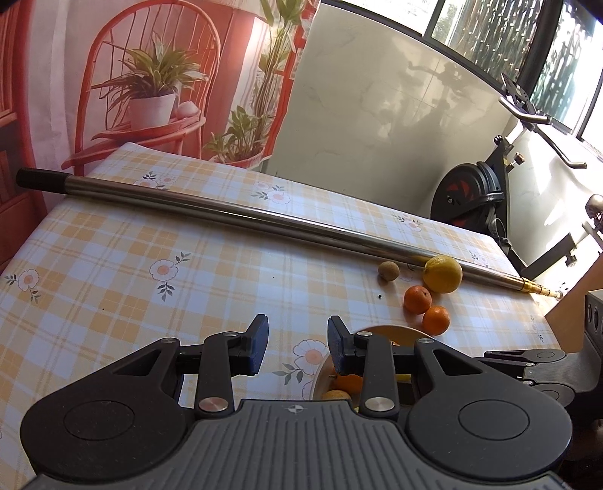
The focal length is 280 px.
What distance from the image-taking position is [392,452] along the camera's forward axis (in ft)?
0.14

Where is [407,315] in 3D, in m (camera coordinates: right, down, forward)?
(0.142, 0.077, 0.336)

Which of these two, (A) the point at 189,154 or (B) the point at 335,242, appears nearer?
(B) the point at 335,242

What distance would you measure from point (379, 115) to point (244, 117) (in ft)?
2.46

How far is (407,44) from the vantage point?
3.352 feet

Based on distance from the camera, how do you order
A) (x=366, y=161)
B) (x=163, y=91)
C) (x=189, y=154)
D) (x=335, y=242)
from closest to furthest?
(x=335, y=242) → (x=163, y=91) → (x=189, y=154) → (x=366, y=161)

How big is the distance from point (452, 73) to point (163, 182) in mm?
1525

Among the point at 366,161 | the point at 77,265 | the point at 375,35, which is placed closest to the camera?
the point at 77,265

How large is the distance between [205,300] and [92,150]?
0.49m

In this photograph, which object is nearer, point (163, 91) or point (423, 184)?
point (163, 91)

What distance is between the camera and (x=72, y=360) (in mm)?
174

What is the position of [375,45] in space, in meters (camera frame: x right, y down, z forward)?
(0.381, -1.004, 1.034)

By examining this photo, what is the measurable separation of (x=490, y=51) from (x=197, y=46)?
172.8 centimetres

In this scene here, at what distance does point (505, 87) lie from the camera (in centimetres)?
83.0

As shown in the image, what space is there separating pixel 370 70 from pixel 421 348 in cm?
142.9

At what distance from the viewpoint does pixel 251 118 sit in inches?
37.82

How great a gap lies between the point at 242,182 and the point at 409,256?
0.29 metres

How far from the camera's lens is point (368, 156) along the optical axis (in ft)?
4.70

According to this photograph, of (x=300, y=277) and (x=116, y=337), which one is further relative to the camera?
(x=300, y=277)

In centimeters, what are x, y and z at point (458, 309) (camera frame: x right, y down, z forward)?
(24.4, 8.2, 37.1)

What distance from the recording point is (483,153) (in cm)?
139.2

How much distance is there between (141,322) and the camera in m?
0.23

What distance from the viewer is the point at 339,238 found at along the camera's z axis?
37.8 centimetres
